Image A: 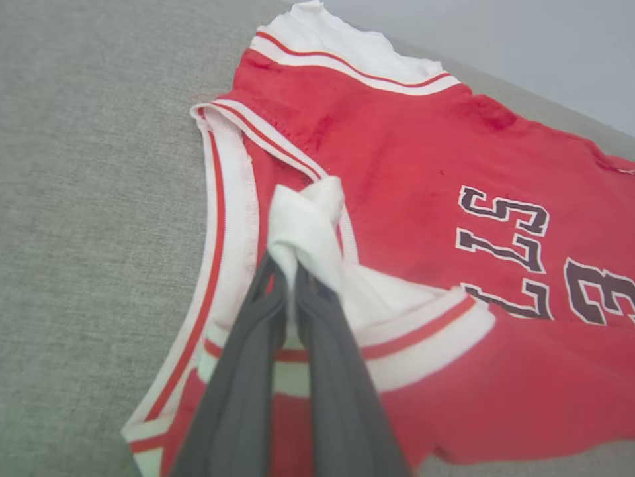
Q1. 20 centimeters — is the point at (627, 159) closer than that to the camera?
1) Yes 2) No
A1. 2) No

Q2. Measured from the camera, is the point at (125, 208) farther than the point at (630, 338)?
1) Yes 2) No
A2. 2) No

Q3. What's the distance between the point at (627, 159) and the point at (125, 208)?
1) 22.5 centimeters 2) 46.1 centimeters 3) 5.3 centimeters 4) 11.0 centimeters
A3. 2) 46.1 centimeters

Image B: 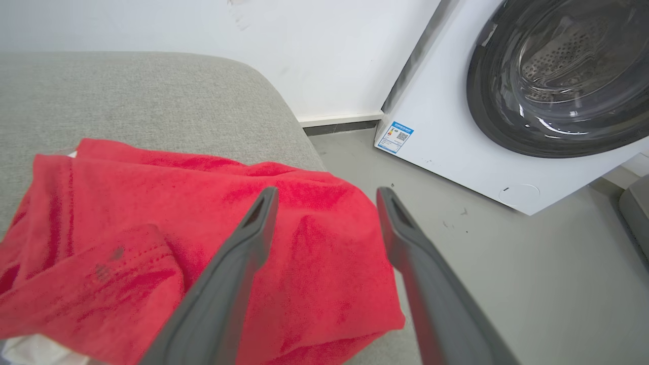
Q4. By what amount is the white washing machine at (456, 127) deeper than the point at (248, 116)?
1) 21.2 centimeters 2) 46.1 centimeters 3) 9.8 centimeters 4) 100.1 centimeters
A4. 2) 46.1 centimeters

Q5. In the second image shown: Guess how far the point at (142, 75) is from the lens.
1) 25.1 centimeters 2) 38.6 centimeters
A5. 1) 25.1 centimeters

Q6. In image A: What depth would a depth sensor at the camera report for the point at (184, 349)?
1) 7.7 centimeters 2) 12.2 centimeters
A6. 2) 12.2 centimeters

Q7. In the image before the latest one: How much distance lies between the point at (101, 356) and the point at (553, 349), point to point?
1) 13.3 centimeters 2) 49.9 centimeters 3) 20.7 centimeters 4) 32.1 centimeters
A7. 3) 20.7 centimeters

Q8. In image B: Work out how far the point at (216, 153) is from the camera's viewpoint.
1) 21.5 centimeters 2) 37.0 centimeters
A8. 1) 21.5 centimeters

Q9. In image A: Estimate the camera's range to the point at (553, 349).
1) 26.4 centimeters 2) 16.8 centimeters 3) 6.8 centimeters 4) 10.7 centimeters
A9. 2) 16.8 centimeters

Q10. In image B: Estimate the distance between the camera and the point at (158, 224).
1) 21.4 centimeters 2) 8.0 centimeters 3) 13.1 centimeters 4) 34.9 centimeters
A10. 3) 13.1 centimeters

